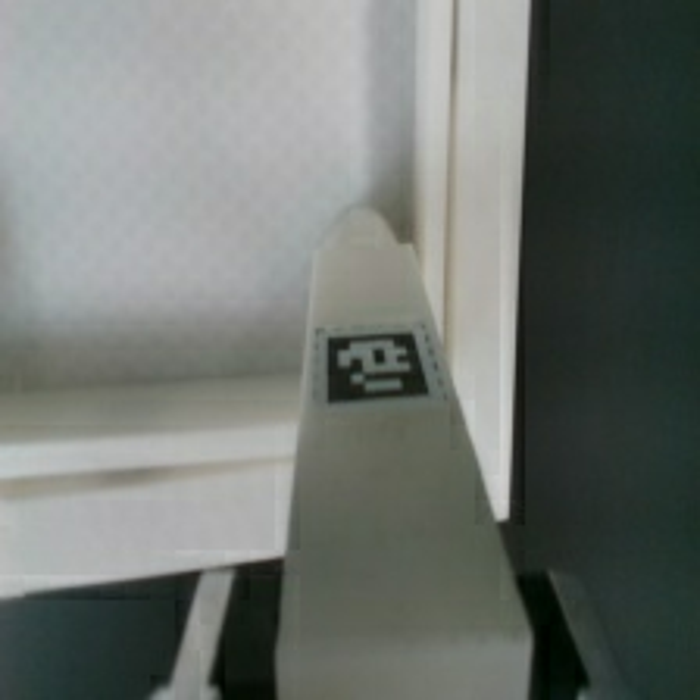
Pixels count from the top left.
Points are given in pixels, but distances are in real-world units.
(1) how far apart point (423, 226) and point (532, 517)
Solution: 9.4 centimetres.
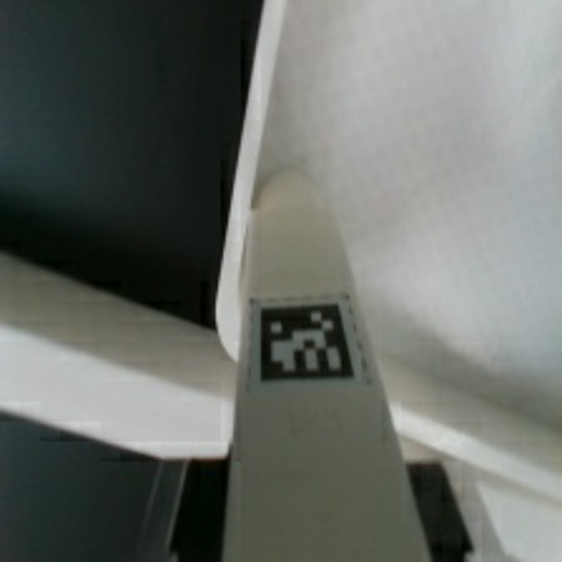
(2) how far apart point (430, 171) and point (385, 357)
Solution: 5.2 centimetres.
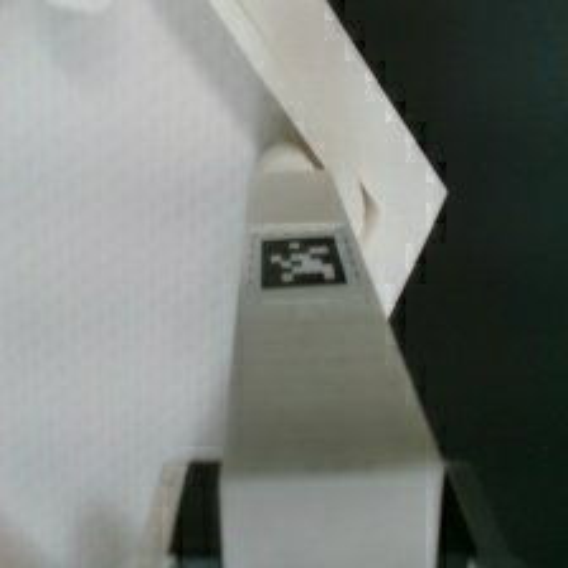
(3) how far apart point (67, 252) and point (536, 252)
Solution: 22.7 centimetres.
